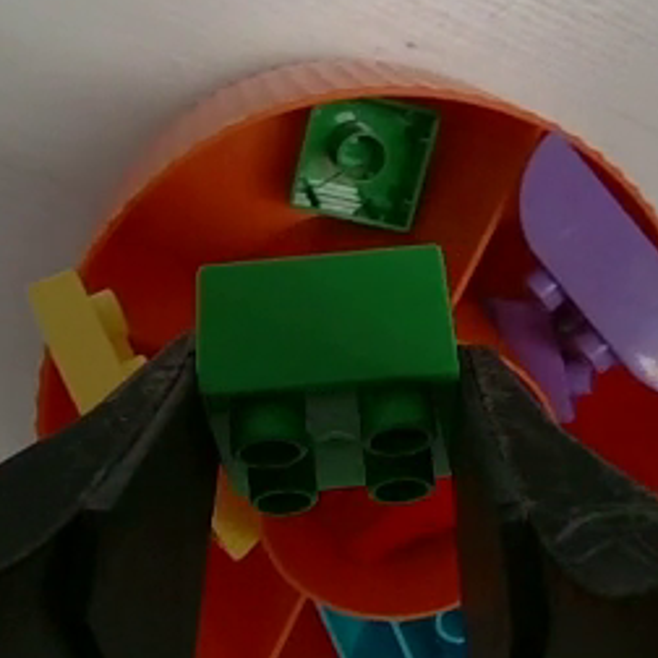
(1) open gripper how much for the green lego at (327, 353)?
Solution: Maybe 3.1 cm.
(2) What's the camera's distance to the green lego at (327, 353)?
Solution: Roughly 12.4 cm from the viewpoint.
